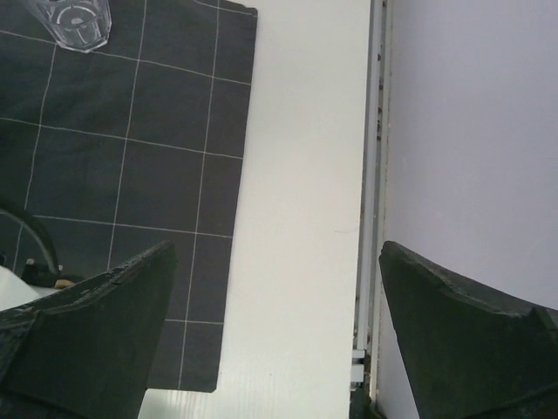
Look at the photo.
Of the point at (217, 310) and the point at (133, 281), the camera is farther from the point at (217, 310).
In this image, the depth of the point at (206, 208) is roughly 394 mm.
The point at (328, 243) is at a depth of 430 mm.
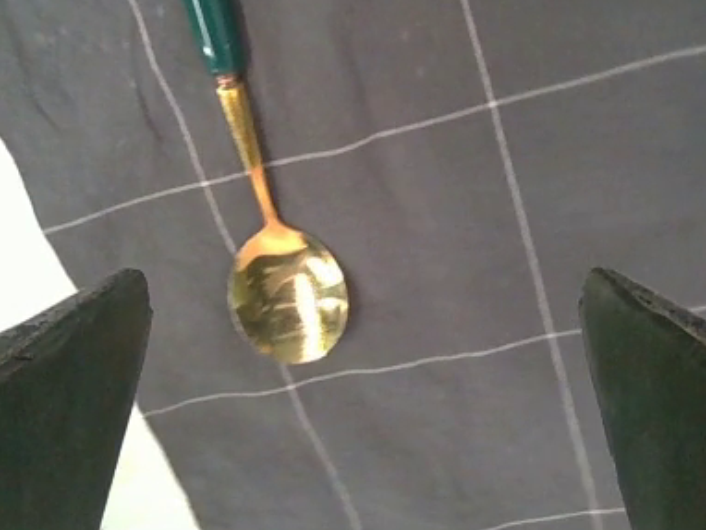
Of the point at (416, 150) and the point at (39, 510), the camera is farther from the point at (416, 150).
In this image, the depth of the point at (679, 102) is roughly 202 mm.
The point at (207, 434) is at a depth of 299 mm.
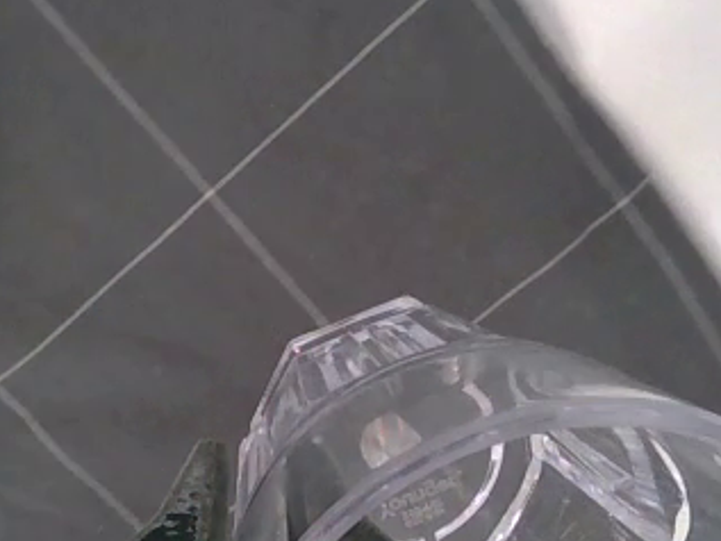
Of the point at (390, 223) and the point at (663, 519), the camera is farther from the point at (390, 223).
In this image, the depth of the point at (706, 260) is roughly 295 mm.
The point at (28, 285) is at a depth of 274 mm.
